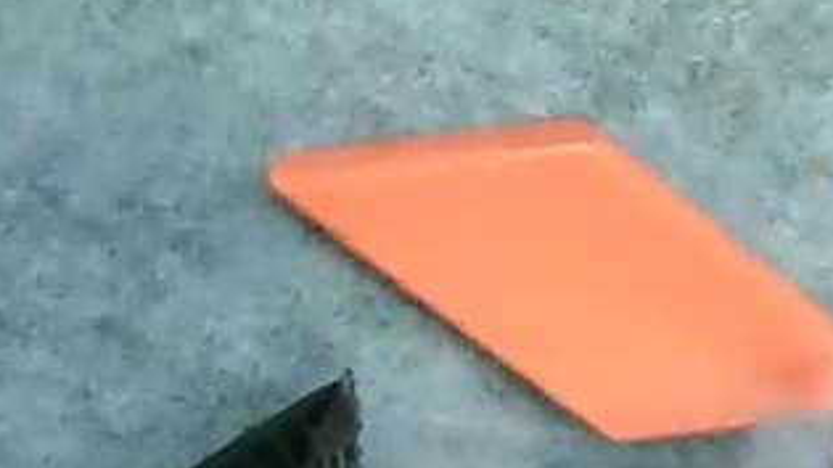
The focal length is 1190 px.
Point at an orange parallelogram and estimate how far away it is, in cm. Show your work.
Pixel: (538, 239)
Endpoints: (505, 361), (646, 169)
Span in pixels = √((646 − 505)² + (361 − 169)²) = 238 px
Real span ≈ 2.5 cm
Distance = focal length × real span / span in pixels = 1190 × 2.5 / 238 = 12.5 cm
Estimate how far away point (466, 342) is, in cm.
13.9
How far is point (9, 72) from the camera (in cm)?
12.9
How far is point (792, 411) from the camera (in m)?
0.13
